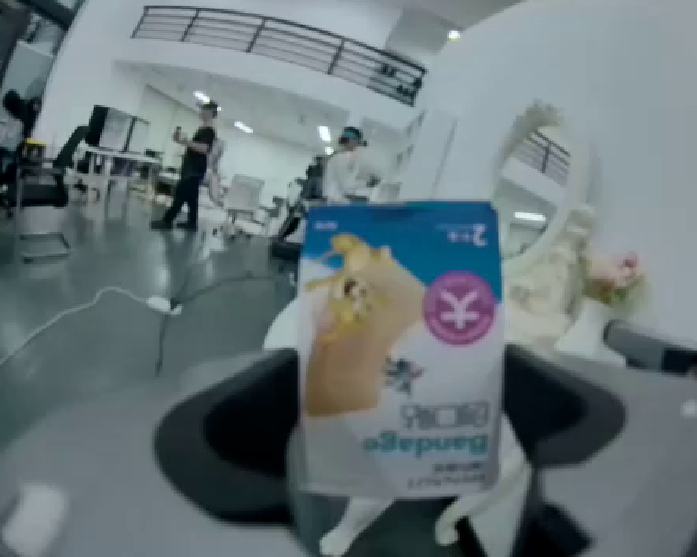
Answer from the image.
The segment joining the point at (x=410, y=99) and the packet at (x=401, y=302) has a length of 436.4 centimeters.
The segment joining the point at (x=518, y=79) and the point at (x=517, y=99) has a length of 15.3 centimeters.
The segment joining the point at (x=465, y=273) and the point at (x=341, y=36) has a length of 455.8 centimeters.
